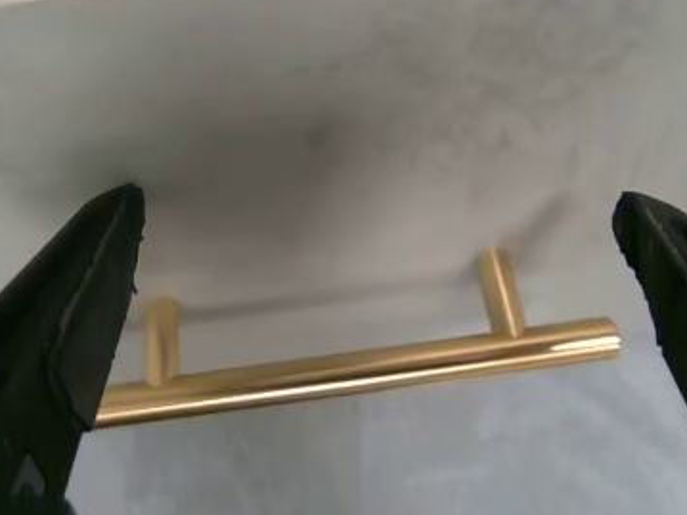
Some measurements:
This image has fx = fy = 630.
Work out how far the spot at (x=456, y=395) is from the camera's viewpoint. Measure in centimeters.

62.7

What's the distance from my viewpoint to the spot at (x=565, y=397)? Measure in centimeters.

61.6

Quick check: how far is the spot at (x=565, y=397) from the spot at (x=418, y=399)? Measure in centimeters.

14.2

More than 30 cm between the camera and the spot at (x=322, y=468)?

Yes.

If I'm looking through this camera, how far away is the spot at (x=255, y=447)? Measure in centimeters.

63.6

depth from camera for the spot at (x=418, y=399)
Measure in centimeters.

63.0

